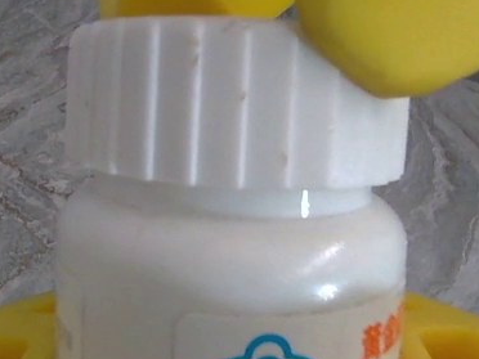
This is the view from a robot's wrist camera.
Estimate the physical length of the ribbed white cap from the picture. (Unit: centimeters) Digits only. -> 3.7
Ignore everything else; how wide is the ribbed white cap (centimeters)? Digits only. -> 1.5
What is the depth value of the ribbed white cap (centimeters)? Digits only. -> 4.5
